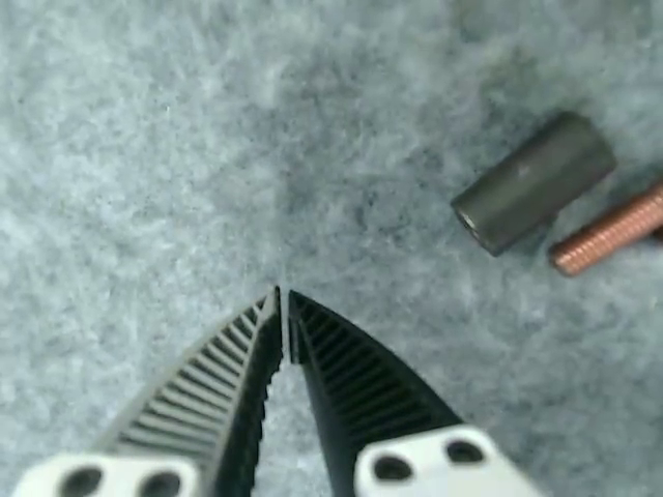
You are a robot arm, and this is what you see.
> whether the point at 635,120 is farther from the viewer than the point at 47,448
No
> Give me the range from the camera to the point at 151,213. Give it in cm.
12.6
> Estimate depth: the point at 470,315. Give it in cm.
13.1
> camera to the point at 553,78 distance pls
Give it in cm.
11.4
> What's the camera depth reading for the point at 560,38? Give it in cm.
11.2
> Camera distance of the point at 520,276? Give it in cm.
12.7
> how far the point at 520,276 from the point at 553,78
Give it in cm.
5.1
